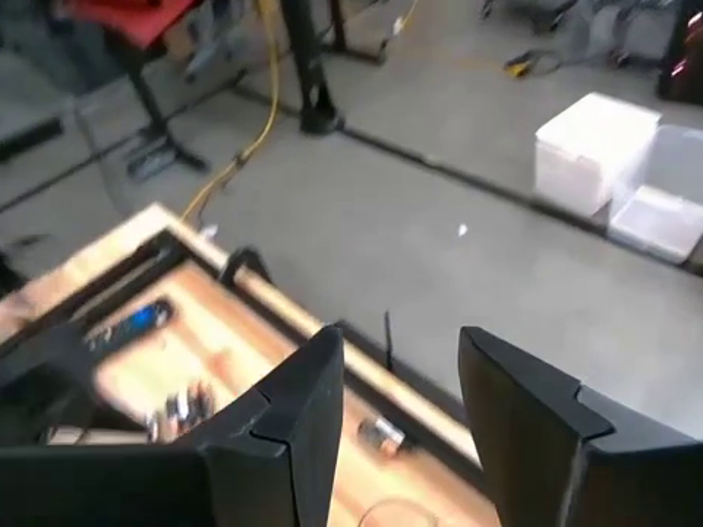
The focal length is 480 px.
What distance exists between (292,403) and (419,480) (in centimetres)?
46.5

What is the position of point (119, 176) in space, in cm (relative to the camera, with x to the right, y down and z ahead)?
(-125.2, -47.1, 259.5)

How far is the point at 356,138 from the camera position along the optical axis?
8.258 ft

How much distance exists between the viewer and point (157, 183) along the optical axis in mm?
2494

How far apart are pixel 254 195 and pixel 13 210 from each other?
1314mm

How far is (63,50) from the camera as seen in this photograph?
3208mm

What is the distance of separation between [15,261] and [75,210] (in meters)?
0.371

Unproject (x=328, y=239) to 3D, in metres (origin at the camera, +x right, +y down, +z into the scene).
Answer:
(-0.093, -0.102, 2.016)

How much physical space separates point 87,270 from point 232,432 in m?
0.848

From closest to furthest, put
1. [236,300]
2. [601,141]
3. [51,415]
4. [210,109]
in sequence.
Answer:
[51,415] → [236,300] → [601,141] → [210,109]

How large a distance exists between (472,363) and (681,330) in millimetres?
1721

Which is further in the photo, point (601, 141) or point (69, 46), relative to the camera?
point (69, 46)

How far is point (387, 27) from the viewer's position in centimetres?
343.3

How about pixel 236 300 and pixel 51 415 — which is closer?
pixel 51 415

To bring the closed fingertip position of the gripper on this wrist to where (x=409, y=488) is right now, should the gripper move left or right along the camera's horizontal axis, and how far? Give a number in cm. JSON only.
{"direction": "right", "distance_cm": 4.5}

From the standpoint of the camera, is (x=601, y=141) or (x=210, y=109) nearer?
(x=601, y=141)

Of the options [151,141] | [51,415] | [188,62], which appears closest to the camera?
[51,415]

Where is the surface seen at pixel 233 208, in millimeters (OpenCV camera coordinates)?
(-554, -259, 2263)

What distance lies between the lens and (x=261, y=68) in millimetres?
3317

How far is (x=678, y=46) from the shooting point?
7.155 ft

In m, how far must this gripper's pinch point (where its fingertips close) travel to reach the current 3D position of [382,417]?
0.440

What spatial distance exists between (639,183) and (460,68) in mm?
1456

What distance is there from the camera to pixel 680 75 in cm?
224.4

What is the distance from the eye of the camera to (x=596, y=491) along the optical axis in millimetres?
54

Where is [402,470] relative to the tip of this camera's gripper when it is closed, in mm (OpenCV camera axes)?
(39, 196, 382)

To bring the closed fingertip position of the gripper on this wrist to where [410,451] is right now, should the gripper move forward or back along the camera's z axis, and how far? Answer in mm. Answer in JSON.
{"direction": "forward", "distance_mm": 393}

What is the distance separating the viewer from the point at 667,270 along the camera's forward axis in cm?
163.4
